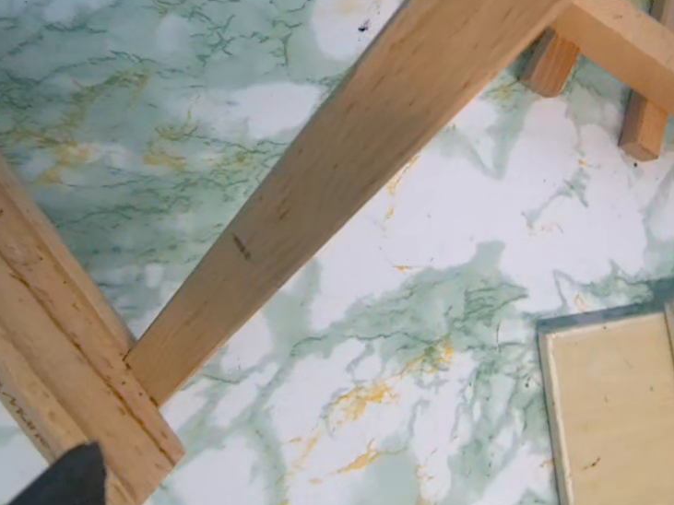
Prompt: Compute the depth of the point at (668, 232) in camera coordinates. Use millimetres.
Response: roughly 359 millimetres

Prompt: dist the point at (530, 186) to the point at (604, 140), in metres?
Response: roughly 0.061 metres

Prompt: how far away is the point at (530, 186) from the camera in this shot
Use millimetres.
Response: roughly 327 millimetres

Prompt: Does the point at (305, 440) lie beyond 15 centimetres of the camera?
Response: yes

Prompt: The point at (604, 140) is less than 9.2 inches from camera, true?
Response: no

